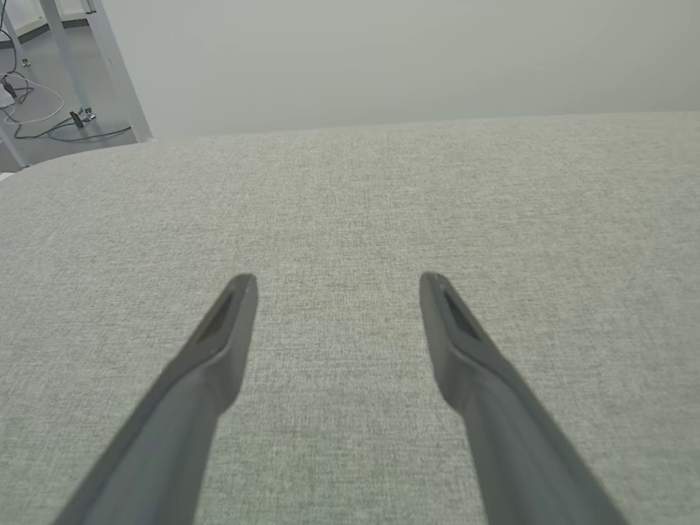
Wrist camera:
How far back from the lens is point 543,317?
17.0 centimeters
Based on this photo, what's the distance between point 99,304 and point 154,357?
5.1 centimeters
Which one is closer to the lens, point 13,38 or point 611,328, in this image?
point 611,328
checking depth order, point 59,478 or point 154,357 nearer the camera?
point 59,478
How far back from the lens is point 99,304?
19.0 centimeters
